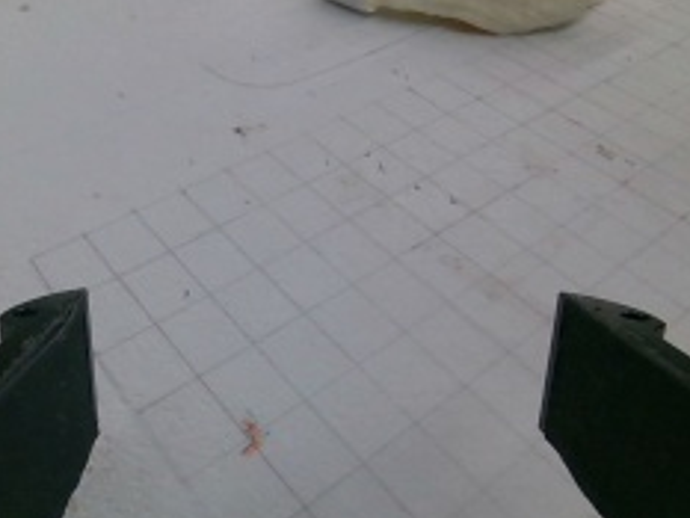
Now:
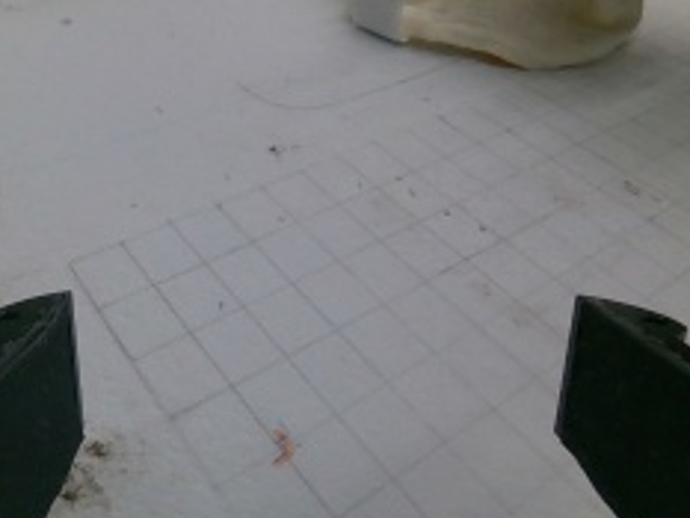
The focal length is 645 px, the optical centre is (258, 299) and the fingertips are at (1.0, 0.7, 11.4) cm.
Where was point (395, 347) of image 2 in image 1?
[365, 328]
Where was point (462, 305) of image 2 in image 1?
[433, 280]
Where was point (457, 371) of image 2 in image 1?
[428, 349]
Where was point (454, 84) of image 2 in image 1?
[423, 53]
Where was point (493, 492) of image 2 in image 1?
[465, 471]
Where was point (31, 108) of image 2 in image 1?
out of view
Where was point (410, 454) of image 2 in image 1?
[381, 436]
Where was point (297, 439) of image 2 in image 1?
[266, 427]
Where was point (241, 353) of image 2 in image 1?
[207, 342]
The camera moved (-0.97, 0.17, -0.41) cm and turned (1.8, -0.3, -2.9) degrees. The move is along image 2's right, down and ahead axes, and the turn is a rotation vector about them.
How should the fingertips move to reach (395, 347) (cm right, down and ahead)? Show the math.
Same point in image 1: (365, 328)
Lens distortion: small
Without the rotation = (365, 328) rotated by (-1.8, 0.3, 2.9) degrees = (367, 354)
Disparity in x = 367 - 395 = -28 px
Pixels from centre = 367 - 258 = 109 px
Depth = (focal length * move right - pixels from centre * move ahead) / disparity = (645 * (-0.97) - 109 * (-0.41)) / (-28) = (-625.65 - (-44.69)) / (-28) = -580.96 / (-28) = 20.7 cm
Right of the camera = (x - centre x) * depth / focal length = (395 - 258) * 20.7 / 645 = 4.4 cm
Down from the camera = (y - centre y) * depth / focal length = (347 - 299) * 20.7 / 645 = 1.5 cm
From the fingertips = (right, down, depth) - fingertips = (4.4, 1.5, 20.7) - (1.0, 0.7, 11.4) = (3.4, 0.8, 9.3) cm
If I closed now, would that point be between the fingertips? no
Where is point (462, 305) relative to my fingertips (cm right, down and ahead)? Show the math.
Same point in image 1: (433, 280)
Lens distortion: small
Without the rotation = (433, 280) rotated by (-1.8, 0.3, 2.9) degrees = (437, 309)
Disparity in x = 437 - 462 = -25 px
Pixels from centre = 437 - 258 = 179 px
Depth = (focal length * move right - pixels from centre * move ahead) / disparity = (645 * (-0.97) - 179 * (-0.41)) / (-25) = (-625.65 - (-73.39)) / (-25) = -552.26 / (-25) = 22.1 cm
Right of the camera = (x - centre x) * depth / focal length = (462 - 258) * 22.1 / 645 = 7.0 cm
Down from the camera = (y - centre y) * depth / focal length = (305 - 299) * 22.1 / 645 = 0.2 cm
From the fingertips = (right, down, depth) - fingertips = (7.0, 0.2, 22.1) - (1.0, 0.7, 11.4) = (6.0, -0.5, 10.7) cm
If I closed now, would that point be between the fingertips? no
